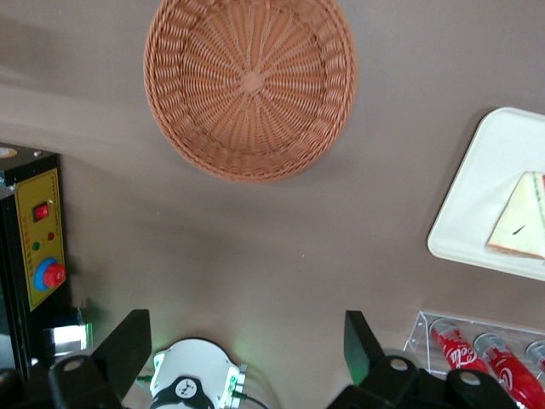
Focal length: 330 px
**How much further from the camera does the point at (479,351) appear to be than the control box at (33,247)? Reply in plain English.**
Around 0.117 m, I think.

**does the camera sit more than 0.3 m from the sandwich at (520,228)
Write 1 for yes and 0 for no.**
1

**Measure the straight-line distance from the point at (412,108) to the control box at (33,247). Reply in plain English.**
Straight line: 0.638 m.

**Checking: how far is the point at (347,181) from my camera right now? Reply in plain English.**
0.557 m, roughly.

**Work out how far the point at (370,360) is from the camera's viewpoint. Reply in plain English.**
0.112 m, roughly.

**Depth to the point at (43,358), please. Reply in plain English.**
Somewhere near 0.618 m.

